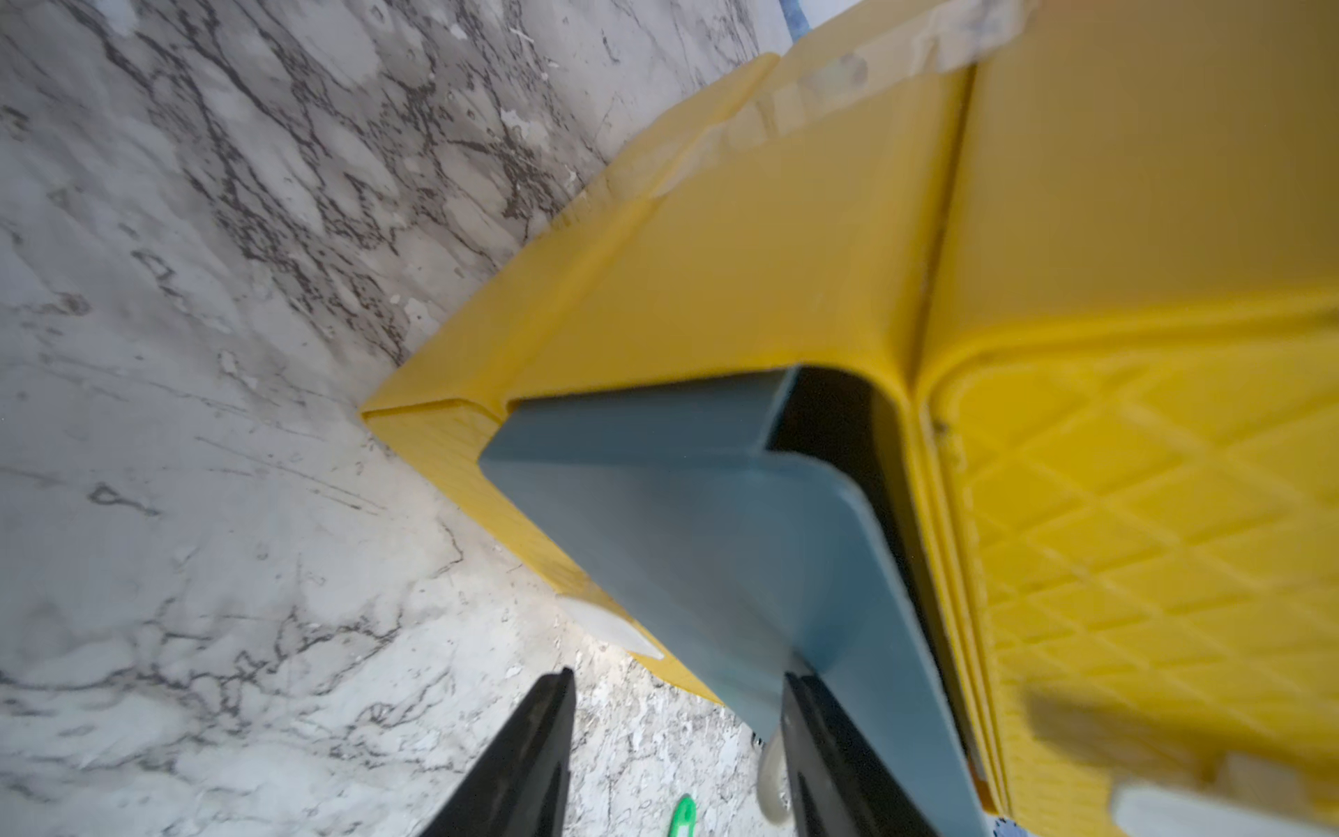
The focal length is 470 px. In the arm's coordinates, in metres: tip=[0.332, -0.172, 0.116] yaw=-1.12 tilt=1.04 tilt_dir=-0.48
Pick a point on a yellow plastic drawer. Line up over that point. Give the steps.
Yellow plastic drawer: pixel (1127, 385)
Where the gripper would land: (424, 603)
Error right in the picture: about -0.025 m (as if seen from straight overhead; perspective puts the point's pixel right of the landing spot)
Error up in the picture: about 0.049 m
Picture right, in the arm's axes = (cos(yaw), sin(yaw)) = (cos(-1.12), sin(-1.12)) = (0.436, -0.900)
Picture up, in the arm's axes = (-sin(yaw), cos(yaw)) = (0.900, 0.436)
Move = error right * picture right + error up * picture up = -0.025 * (0.436, -0.900) + 0.049 * (0.900, 0.436) = (0.033, 0.044) m
Goal = tip + move = (0.332, -0.172) + (0.033, 0.044) = (0.365, -0.128) m
Length of the move = sqrt(0.033^2 + 0.044^2) = 0.055 m
Lined up before moving (within 0.02 m)? 0.055 >= 0.02, so no
